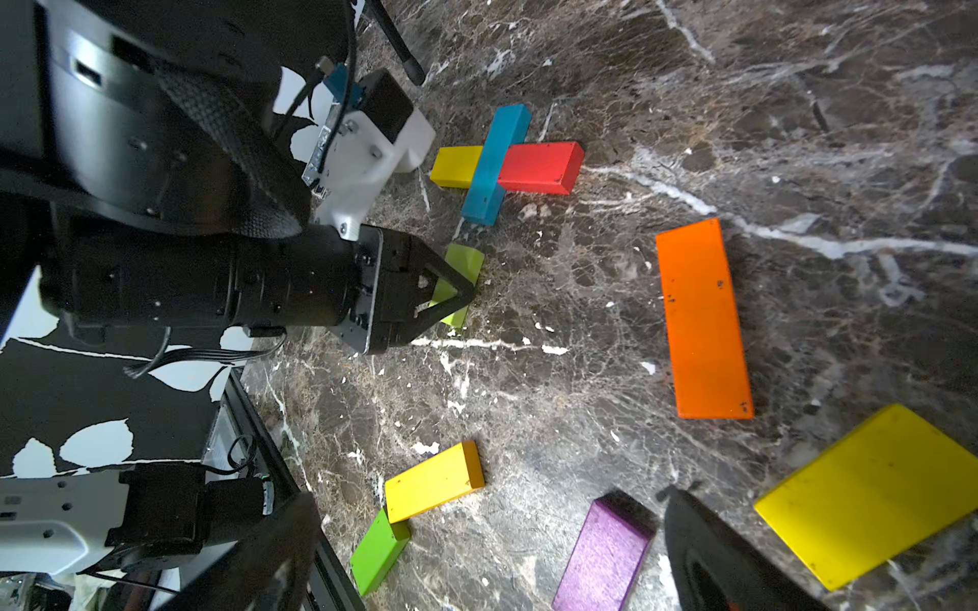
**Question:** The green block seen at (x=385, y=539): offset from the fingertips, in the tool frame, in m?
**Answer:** 0.078 left, 0.177 down, 0.102 forward

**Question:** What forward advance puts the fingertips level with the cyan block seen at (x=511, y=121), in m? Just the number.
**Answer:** 0.247

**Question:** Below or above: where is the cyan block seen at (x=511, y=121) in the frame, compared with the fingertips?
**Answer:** Above

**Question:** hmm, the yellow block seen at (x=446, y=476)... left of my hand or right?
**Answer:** left

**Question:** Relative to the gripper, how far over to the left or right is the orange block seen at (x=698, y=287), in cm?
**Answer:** 10.2 right

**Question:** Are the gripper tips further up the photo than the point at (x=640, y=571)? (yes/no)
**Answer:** Yes

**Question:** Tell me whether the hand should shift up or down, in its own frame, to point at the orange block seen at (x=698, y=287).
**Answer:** up

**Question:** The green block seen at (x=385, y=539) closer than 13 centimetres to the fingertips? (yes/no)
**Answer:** No

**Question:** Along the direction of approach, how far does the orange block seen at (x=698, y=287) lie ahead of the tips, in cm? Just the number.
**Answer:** 9.2

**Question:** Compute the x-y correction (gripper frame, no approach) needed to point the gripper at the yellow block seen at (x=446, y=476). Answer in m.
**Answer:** 0.028 left, 0.114 down

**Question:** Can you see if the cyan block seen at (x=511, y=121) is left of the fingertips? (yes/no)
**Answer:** No

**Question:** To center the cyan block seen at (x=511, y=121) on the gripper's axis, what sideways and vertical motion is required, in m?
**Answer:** 0.019 right, 0.094 up

